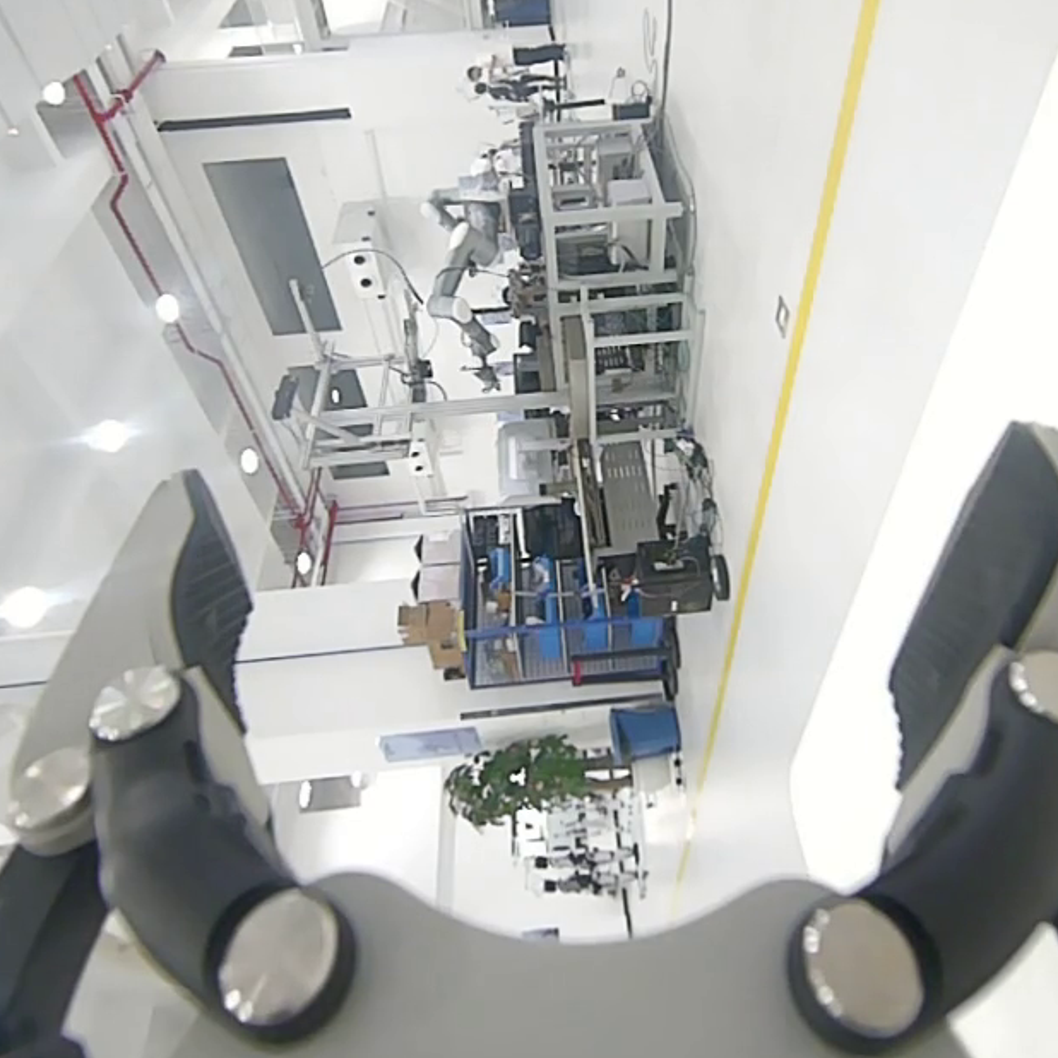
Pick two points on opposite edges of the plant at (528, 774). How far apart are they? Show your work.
Actual span ≈ 112.8 cm
Edges: (447, 802), (584, 756)
Span in pixels = sqrt((584 - 447)^2 + (802 - 756)^2) = 145 px
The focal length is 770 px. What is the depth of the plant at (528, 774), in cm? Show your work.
Depth = focal length * actual span / span in pixels = 770 * 112.8 / 145 = 599.0 cm
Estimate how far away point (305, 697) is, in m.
5.664
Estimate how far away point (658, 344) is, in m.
4.460
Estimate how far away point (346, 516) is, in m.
7.100
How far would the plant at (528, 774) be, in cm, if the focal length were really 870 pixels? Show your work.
Depth = focal length * actual span / span in pixels = 870 * 112.8 / 145 = 676.8 cm
